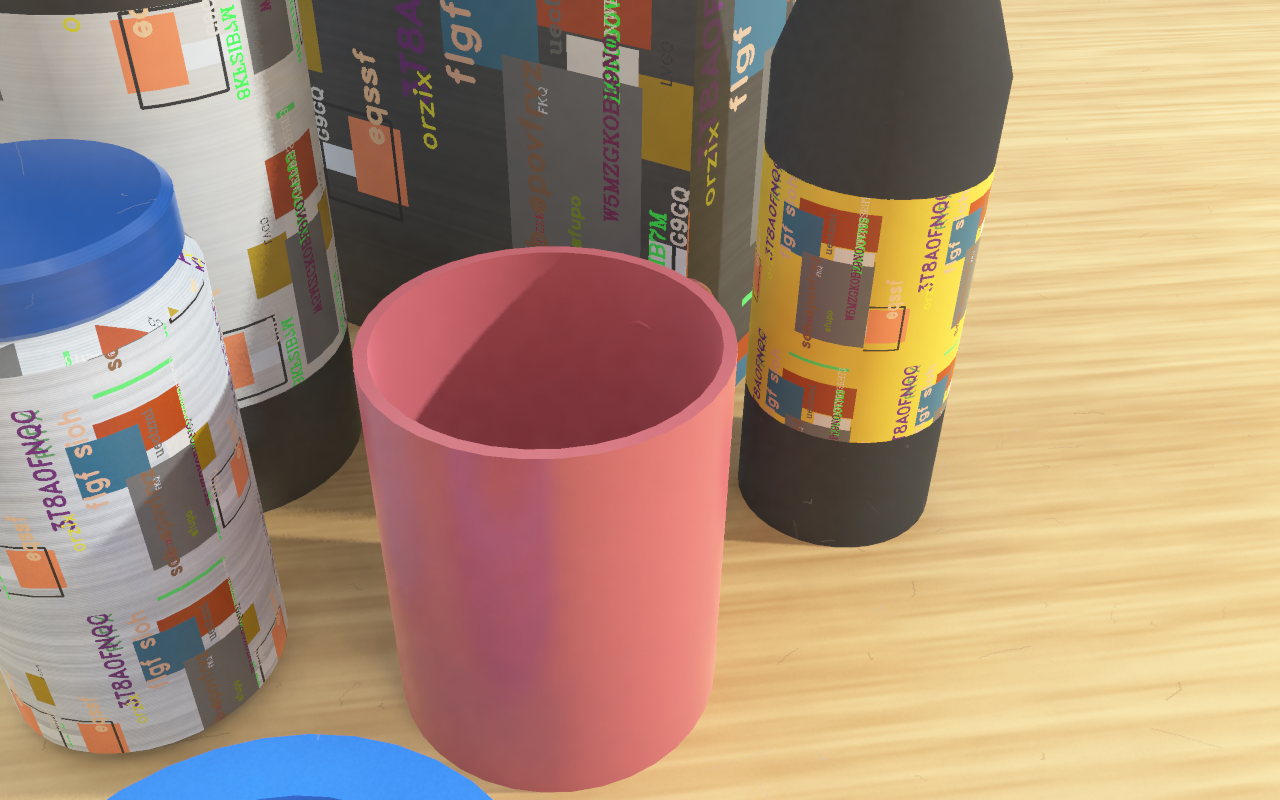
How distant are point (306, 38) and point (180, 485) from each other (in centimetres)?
18.9

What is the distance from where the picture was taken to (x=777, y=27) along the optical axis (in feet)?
1.169

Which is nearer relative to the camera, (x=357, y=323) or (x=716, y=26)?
(x=716, y=26)

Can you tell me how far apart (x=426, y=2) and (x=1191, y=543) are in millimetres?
281

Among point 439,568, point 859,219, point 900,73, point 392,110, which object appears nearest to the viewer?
point 439,568

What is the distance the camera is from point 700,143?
33.6 centimetres

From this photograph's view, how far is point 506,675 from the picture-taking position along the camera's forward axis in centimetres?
26.3

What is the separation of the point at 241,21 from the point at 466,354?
98 millimetres

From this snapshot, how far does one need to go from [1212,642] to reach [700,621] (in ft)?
0.499

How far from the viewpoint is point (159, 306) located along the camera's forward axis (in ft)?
0.788

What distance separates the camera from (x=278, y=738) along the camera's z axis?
0.240m

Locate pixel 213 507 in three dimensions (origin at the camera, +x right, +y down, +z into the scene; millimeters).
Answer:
(-96, 24, 268)

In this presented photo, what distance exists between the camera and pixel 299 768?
0.235 meters

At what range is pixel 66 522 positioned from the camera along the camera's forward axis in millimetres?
245

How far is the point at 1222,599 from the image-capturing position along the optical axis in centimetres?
34.2

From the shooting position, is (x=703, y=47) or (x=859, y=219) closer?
(x=859, y=219)

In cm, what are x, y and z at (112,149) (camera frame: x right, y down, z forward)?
(-11.4, -5.4, 25.8)

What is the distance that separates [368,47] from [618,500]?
208 millimetres

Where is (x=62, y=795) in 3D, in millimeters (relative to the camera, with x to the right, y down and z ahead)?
(-138, 94, 285)

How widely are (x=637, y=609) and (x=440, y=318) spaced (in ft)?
0.282

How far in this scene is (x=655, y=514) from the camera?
244mm

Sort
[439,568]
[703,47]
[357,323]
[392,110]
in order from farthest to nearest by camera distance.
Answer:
[357,323]
[392,110]
[703,47]
[439,568]
